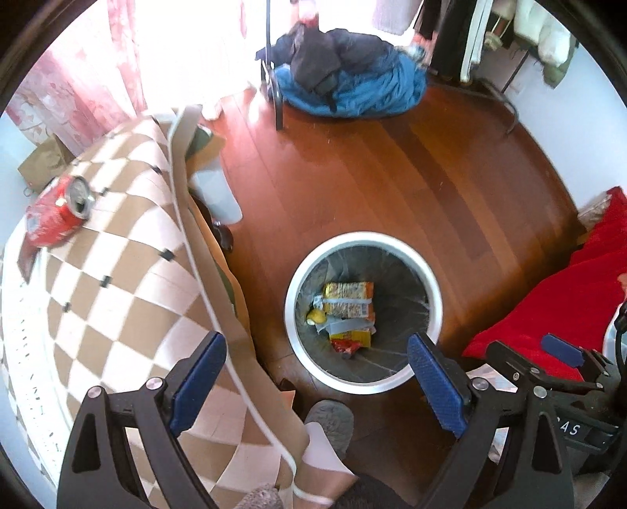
[INFO] camera depth of pixel (285, 364): 57.1 centimetres
[INFO] measured depth of pixel (323, 285): 51.3 centimetres
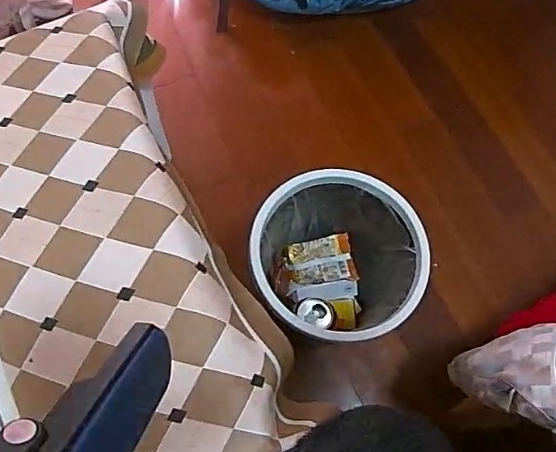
[INFO] camera depth of pixel (461, 149): 108.8 centimetres
[INFO] measured depth of pixel (211, 283): 47.3 centimetres
